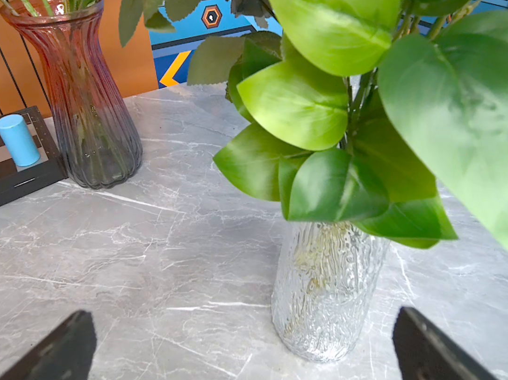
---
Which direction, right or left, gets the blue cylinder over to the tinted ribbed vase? right
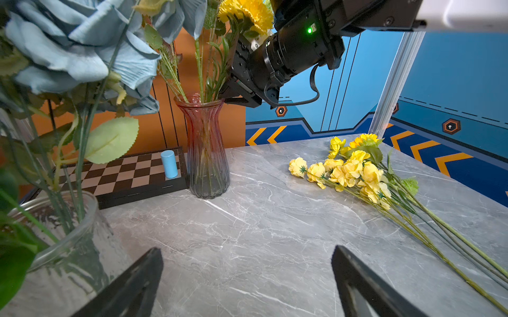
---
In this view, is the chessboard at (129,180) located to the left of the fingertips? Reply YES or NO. YES
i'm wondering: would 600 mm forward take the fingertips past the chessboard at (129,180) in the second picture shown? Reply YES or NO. YES
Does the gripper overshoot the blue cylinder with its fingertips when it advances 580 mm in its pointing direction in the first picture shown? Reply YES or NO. YES
